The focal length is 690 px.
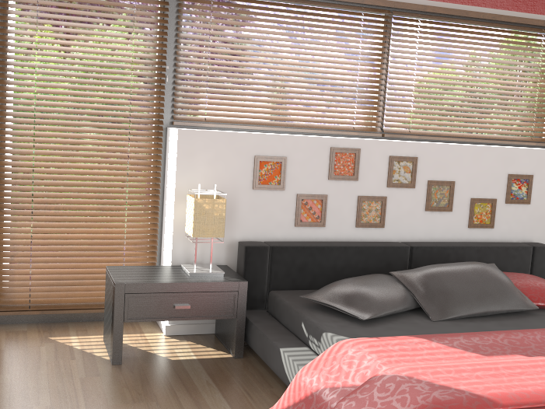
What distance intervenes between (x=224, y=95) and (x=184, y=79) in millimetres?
268

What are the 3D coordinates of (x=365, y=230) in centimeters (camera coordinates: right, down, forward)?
(59, 16, 438)

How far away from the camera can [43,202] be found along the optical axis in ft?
12.9

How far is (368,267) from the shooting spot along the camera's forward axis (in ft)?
13.8

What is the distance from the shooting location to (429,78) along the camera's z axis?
4769 mm

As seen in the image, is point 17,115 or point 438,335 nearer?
point 438,335

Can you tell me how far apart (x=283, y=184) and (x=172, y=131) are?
0.73m

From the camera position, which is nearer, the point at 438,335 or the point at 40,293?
the point at 438,335

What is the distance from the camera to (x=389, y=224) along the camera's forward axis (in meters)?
4.43

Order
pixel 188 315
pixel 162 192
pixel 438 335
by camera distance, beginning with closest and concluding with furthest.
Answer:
1. pixel 438 335
2. pixel 188 315
3. pixel 162 192

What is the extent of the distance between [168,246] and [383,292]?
129 centimetres

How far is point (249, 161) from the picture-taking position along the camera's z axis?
13.3 feet

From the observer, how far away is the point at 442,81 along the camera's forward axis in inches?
187

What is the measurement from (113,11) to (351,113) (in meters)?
1.64

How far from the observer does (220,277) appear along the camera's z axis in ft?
12.2

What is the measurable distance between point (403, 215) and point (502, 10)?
1.54m

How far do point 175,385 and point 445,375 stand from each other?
51.3 inches

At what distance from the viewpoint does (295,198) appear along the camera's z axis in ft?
13.7

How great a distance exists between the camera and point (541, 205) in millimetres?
4818

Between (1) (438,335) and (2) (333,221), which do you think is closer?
(1) (438,335)

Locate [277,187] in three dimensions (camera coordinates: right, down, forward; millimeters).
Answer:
(32, -105, 4120)

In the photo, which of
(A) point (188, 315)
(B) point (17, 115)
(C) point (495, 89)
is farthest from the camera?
(C) point (495, 89)

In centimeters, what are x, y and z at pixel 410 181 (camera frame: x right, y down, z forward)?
(88, -15, 443)
